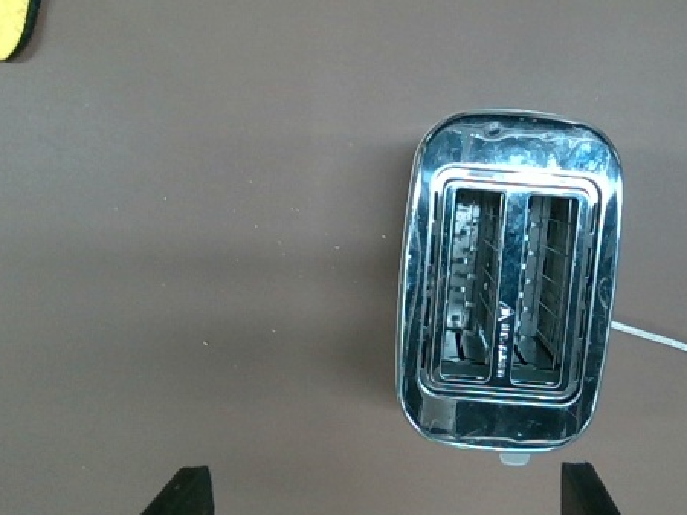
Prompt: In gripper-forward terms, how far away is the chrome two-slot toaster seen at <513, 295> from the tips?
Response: 26.8 centimeters

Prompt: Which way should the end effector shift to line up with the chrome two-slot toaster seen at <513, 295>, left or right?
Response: right

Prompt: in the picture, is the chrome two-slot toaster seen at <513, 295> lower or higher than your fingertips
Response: higher

